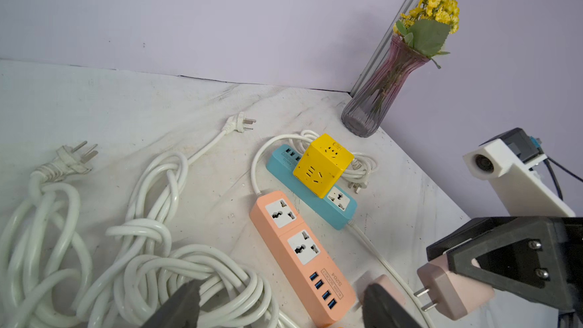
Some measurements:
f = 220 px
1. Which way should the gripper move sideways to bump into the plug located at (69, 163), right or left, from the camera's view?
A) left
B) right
A) left
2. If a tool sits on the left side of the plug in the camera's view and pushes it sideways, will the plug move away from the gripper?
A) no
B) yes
A) no
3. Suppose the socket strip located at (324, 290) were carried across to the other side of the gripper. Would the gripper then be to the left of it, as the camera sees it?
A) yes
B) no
B) no
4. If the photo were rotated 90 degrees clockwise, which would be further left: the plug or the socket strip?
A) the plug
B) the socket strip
B) the socket strip
